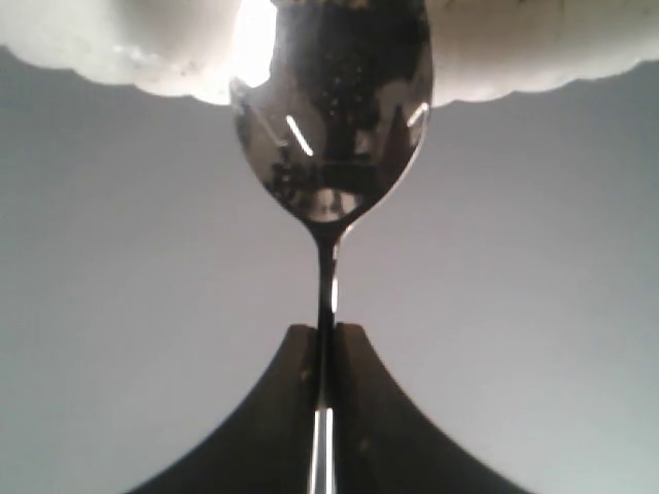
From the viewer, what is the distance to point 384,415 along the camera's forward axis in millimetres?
78

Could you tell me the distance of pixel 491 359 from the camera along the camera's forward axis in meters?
0.647

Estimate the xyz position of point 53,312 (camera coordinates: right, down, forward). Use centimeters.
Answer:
(-34.5, 11.0, 64.4)

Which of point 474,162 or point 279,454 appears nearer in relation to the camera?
point 279,454

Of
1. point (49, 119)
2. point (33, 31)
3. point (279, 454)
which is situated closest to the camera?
point (279, 454)

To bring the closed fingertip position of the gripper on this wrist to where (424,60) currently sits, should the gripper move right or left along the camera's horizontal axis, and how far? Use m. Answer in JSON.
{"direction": "right", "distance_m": 0.021}

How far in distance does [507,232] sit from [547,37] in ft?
1.895

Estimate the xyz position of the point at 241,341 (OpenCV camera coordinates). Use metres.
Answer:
(-0.111, 0.149, 0.650)

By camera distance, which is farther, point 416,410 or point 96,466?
point 96,466

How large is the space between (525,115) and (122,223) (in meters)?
0.527

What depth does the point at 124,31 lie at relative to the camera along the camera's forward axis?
4.05 inches

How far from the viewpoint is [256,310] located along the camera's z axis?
0.649 m

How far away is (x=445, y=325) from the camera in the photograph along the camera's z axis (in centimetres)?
64.7

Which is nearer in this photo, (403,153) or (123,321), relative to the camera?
(403,153)

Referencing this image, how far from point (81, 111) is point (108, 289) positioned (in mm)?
224

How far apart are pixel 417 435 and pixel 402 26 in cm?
7.8

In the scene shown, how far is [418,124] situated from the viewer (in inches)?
4.35

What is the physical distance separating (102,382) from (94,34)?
0.645m

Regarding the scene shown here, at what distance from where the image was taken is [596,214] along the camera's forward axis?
646mm

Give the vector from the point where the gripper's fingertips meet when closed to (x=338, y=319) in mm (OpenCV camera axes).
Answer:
(14, 89, 526)

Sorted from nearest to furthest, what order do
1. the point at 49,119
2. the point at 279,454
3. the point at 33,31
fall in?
the point at 279,454, the point at 33,31, the point at 49,119

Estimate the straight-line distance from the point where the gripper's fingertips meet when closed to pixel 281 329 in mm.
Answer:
543

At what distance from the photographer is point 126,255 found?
25.33 inches

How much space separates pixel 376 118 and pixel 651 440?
73.4 cm

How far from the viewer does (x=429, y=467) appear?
0.064 m

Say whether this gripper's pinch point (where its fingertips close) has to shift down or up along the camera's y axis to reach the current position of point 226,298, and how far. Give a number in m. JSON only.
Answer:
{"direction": "down", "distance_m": 0.062}

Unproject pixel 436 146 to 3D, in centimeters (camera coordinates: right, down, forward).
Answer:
(13.7, -10.0, 64.4)
